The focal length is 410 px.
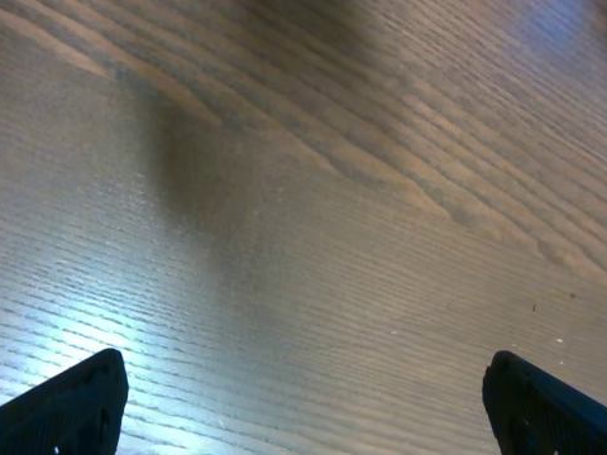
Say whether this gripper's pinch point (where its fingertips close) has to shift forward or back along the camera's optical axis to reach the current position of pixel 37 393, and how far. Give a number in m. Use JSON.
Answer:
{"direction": "back", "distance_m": 0.024}

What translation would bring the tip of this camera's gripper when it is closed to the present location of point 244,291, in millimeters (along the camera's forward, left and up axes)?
(144, 33, -3)

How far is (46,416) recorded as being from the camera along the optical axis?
0.226ft

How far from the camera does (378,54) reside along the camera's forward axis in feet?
0.839

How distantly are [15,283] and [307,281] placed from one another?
0.154 meters

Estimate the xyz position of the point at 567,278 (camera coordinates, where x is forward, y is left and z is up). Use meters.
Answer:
(0.312, -0.202, -0.039)

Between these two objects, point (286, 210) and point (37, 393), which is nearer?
point (37, 393)

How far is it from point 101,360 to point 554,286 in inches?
12.70

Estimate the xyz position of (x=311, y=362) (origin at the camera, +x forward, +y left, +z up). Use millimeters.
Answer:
(254, -5, -83)

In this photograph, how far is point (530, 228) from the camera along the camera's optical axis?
29.9cm

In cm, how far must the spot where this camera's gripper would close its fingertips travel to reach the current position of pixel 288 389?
16.9

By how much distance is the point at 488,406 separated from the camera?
94mm

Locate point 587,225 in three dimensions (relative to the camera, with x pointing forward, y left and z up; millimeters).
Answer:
(316, -220, 1)

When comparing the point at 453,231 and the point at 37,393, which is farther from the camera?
the point at 453,231

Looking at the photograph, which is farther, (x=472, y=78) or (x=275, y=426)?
(x=472, y=78)

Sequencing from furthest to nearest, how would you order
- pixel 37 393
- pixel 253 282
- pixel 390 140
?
pixel 390 140
pixel 253 282
pixel 37 393

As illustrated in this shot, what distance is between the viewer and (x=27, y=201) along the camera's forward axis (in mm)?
204

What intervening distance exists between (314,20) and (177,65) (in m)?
0.085

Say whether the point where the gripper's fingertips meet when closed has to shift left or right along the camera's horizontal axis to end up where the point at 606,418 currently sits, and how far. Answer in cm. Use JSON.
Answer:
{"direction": "right", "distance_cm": 4.7}

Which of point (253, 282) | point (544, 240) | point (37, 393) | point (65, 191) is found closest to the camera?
point (37, 393)

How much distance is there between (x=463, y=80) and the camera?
27.5cm

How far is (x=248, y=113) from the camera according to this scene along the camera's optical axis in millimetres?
234

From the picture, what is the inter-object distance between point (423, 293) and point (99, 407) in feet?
0.742

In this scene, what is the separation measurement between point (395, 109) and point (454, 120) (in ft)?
0.148

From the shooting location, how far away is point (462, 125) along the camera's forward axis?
10.89 inches

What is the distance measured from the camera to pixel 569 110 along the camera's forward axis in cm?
30.4

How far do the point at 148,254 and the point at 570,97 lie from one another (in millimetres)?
315
